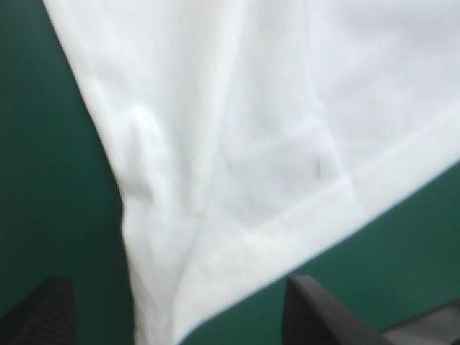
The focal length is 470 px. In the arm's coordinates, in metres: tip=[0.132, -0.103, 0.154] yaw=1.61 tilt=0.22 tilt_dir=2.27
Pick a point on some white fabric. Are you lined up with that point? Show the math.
White fabric: at (268, 112)
Going straight down, the gripper lands at: (150, 224)
Offset right in the image ~ 0.050 m
Offset up in the image ~ 0.042 m
Image right, in the arm's axes = (cos(yaw), sin(yaw)) = (cos(1.61), sin(1.61)) = (-0.039, 0.999)
Image up, in the arm's axes = (-sin(yaw), cos(yaw)) = (-0.999, -0.039)
Move = offset right * image right + offset up * image up = 0.050 * (-0.039, 0.999) + 0.042 * (-0.999, -0.039) = (-0.044, 0.048) m
New position = tip + move = (0.132, -0.103) + (-0.044, 0.048) = (0.088, -0.055) m
Distance to move = sqrt((-0.044)**2 + 0.048**2) = 0.065 m
Lined up (within 0.02 m)? 0.065 >= 0.02, so no
